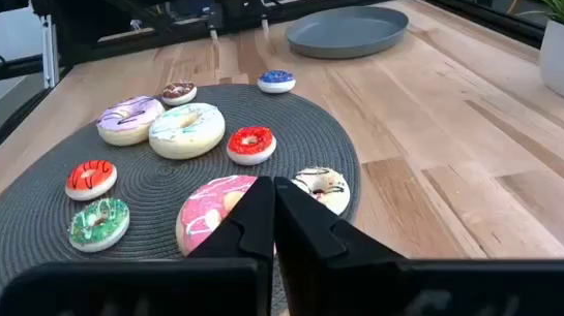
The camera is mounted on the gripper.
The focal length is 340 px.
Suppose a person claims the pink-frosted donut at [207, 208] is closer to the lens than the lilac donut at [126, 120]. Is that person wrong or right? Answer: right
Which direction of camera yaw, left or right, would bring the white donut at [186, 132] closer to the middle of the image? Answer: left
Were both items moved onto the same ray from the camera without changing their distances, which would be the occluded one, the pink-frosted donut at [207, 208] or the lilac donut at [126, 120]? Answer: the lilac donut
